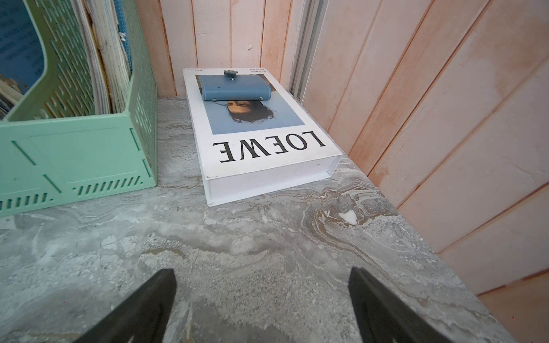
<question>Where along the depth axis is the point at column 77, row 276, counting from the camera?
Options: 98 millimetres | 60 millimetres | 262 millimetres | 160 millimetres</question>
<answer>160 millimetres</answer>
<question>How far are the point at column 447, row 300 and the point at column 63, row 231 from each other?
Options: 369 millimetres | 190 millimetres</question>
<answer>369 millimetres</answer>
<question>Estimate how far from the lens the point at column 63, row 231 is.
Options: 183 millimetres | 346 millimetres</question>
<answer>183 millimetres</answer>
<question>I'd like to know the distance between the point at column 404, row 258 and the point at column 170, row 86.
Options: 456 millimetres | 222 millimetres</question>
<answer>456 millimetres</answer>
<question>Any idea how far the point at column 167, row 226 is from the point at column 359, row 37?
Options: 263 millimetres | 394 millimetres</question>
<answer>394 millimetres</answer>
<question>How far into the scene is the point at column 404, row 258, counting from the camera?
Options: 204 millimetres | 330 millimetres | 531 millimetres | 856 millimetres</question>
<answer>204 millimetres</answer>
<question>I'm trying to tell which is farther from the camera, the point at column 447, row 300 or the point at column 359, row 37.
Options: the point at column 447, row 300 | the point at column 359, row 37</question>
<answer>the point at column 359, row 37</answer>
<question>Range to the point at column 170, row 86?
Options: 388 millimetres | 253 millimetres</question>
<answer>388 millimetres</answer>
